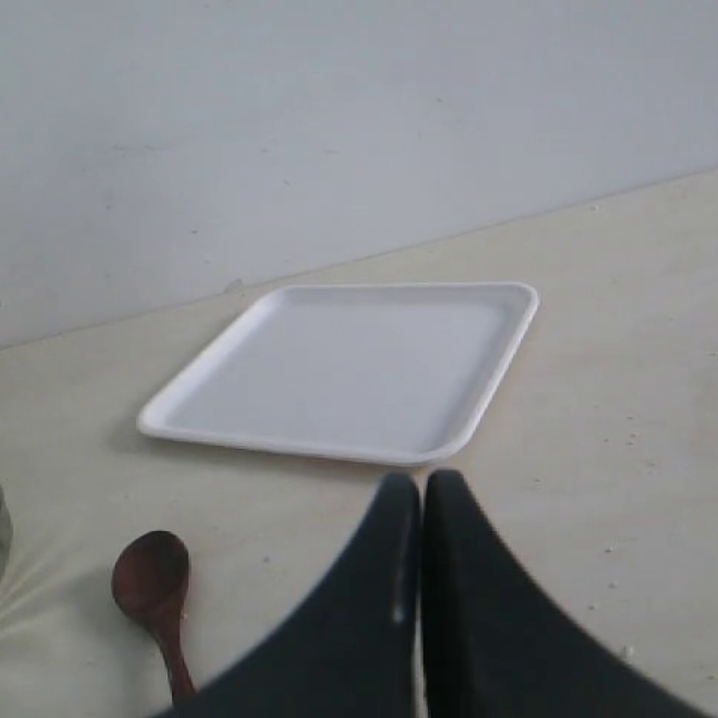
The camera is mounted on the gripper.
What's the z-distance of the tray at column 353, row 371 from the camera? -> 529 millimeters.
Calculate the end-effector-frame translation, excluding approach, that aligns the gripper with the spoon at column 156, row 591. -> Left 135 millimeters, down 188 millimeters.
How should I move, left or right, to get my gripper in line with the tray at column 353, row 371? -> Left.
Along the gripper's pointing direction, how far is the fingertip plane from the spoon at column 156, row 591? -> 210 millimeters.
